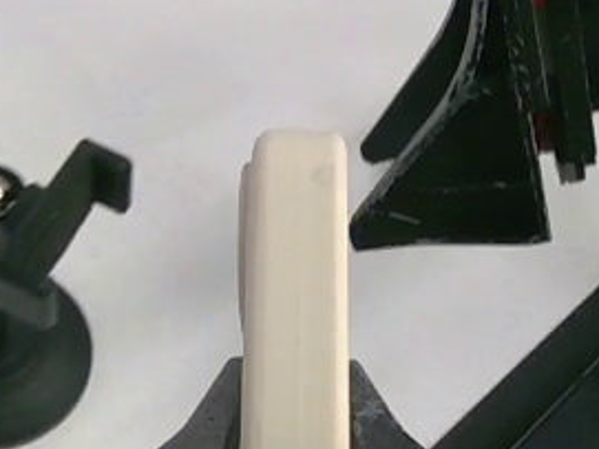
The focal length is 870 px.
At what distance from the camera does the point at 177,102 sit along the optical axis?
24.59 inches

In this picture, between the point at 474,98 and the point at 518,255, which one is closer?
the point at 474,98

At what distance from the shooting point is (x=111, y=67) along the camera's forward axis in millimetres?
624

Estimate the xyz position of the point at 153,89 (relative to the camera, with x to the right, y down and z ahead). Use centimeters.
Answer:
(-10.4, -9.5, 62.4)

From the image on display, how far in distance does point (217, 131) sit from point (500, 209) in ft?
1.063

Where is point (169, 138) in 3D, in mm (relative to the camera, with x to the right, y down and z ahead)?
(-90, -59, 607)

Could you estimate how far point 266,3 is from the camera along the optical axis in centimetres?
70.2

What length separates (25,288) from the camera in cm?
32.2

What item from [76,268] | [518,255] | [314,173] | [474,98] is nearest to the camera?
[314,173]

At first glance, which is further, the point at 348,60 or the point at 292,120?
the point at 348,60

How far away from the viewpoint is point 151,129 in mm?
606

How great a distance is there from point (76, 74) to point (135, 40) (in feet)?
0.183

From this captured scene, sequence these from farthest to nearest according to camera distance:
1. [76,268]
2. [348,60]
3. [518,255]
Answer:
[348,60] > [518,255] > [76,268]

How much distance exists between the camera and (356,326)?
1.880ft

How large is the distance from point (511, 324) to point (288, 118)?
0.723ft

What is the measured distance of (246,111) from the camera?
640mm

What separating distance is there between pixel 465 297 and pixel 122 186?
321 mm

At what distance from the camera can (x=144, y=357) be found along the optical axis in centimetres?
51.9

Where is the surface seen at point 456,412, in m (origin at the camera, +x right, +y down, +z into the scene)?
(0.103, 0.123, 0.562)

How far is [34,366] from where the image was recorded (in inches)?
19.04

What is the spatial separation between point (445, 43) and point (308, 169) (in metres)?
0.315

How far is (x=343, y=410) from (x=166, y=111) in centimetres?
54.0

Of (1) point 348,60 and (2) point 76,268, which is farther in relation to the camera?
(1) point 348,60
